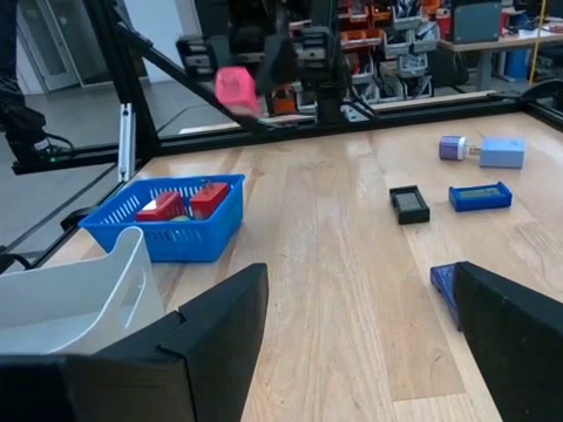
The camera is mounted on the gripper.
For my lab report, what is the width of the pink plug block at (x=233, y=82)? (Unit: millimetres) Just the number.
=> 39
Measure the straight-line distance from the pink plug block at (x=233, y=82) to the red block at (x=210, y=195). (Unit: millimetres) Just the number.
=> 120
